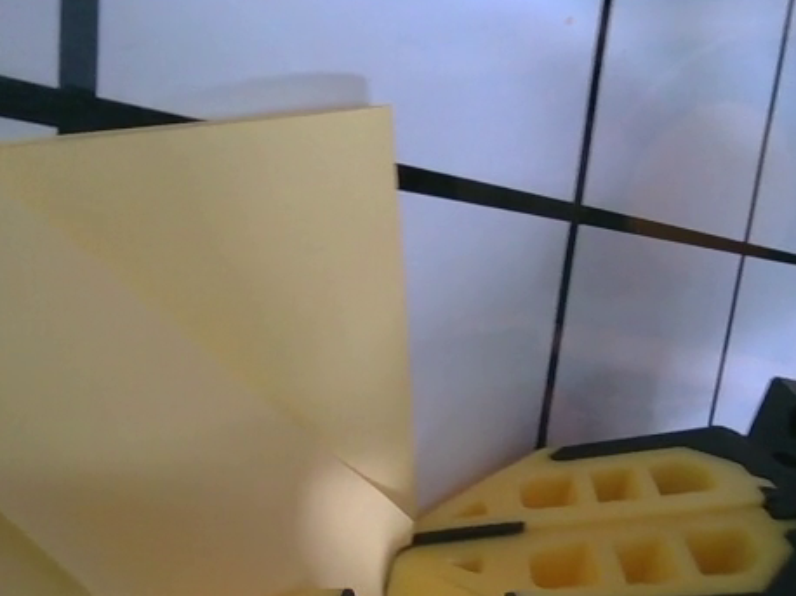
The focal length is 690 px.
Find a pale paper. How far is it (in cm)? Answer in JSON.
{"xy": [164, 483], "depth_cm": 8.7}
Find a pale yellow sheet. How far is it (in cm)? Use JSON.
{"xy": [256, 228], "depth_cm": 9.2}
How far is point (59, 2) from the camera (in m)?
0.07
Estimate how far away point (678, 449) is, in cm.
13.1
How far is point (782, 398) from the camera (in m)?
0.15
